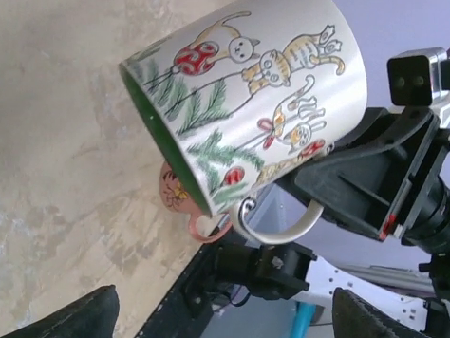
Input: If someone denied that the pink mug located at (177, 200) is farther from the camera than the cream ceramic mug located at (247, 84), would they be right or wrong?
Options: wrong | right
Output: wrong
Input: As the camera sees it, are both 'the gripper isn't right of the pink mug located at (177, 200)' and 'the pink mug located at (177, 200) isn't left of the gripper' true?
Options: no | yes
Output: no
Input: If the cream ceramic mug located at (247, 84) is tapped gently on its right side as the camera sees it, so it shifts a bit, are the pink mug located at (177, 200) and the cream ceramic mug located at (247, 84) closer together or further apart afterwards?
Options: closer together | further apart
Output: closer together
